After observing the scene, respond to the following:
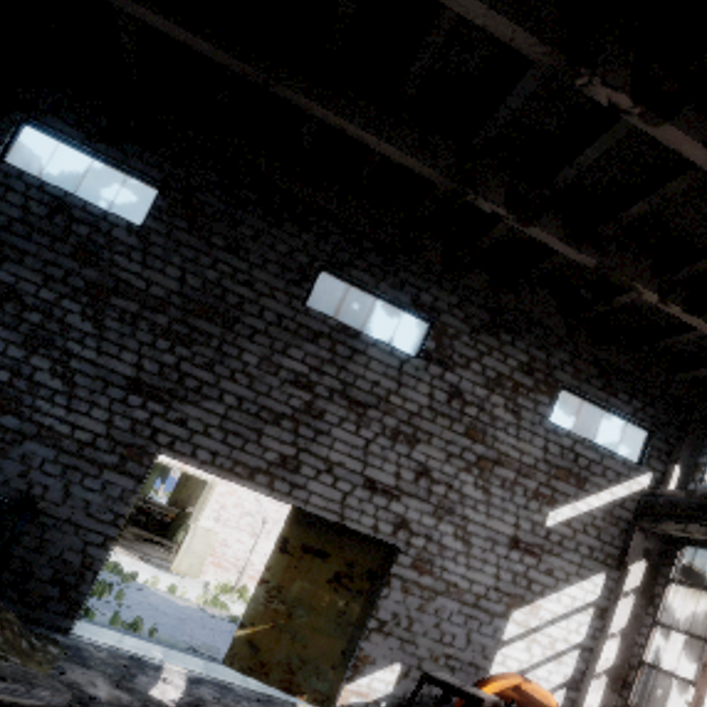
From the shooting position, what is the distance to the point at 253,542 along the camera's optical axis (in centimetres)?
3564

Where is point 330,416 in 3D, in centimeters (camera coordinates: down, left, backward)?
(147, 41, -1803)

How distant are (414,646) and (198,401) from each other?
714 cm

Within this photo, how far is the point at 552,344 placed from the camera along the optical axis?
19151 millimetres

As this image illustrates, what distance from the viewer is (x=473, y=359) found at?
18.8 m

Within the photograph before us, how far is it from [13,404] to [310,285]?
20.5 ft

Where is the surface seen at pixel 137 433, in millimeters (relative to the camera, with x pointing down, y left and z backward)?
(1735, 4225, -17356)

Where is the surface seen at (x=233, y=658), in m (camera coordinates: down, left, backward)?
(7.01, 2.60, -18.46)

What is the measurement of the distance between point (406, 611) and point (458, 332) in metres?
6.57

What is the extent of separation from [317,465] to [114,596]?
918 centimetres

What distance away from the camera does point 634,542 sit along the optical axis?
1833 cm

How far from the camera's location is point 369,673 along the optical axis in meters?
17.3

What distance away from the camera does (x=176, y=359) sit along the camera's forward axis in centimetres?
1770

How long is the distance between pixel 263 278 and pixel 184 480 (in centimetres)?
6707

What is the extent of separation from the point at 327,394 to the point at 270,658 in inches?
241

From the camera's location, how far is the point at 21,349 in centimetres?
1728

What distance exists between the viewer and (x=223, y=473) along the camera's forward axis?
689 inches

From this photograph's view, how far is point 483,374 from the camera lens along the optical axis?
1875 cm
